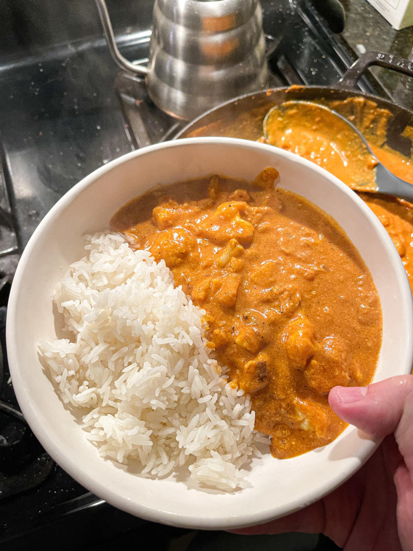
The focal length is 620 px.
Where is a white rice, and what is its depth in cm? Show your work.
Pixel: (147, 369)
Opposite edges: (78, 261), (222, 489)
Size in pixels = sqrt((222 - 78)**2 + (489 - 261)**2) = 270 px
Real size ~ 13.5 cm
Depth = focal length * real size / size in pixels = 620 * 13.5 / 270 = 31.0 cm
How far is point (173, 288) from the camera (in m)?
0.336
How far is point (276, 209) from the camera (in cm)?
34.8
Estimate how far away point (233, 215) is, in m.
0.340
